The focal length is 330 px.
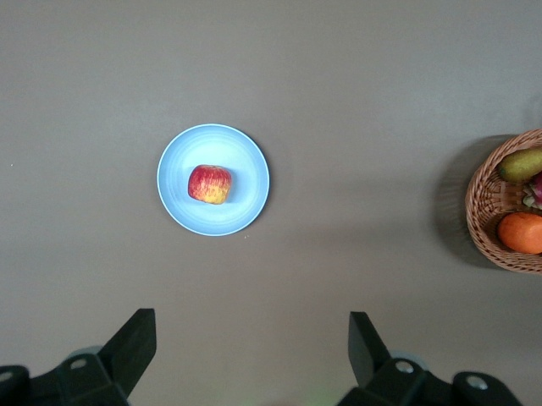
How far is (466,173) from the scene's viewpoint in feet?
1.948

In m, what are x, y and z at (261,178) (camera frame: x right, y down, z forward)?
(-0.022, -0.051, 0.587)

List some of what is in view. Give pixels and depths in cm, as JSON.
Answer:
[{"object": "apple", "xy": [209, 183], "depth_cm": 52.9}, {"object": "blue plate", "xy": [246, 199], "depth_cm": 59.9}]

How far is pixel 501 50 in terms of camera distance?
0.557 metres

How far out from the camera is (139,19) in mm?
557

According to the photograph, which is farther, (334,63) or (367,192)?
(367,192)

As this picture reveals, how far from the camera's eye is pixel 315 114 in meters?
0.580

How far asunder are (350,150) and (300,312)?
326 millimetres

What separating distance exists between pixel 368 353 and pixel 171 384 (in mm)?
688

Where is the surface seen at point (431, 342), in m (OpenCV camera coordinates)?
(0.315, 0.271, 0.649)

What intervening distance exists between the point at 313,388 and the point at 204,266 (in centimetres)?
34.1

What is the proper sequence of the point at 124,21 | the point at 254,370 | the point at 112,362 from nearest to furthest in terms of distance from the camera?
1. the point at 112,362
2. the point at 124,21
3. the point at 254,370

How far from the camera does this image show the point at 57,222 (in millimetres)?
621

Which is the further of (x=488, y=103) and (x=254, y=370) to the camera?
(x=254, y=370)

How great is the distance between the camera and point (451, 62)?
1.842 ft

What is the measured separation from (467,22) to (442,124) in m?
0.171

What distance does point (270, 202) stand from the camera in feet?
1.995

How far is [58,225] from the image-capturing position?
0.622 meters
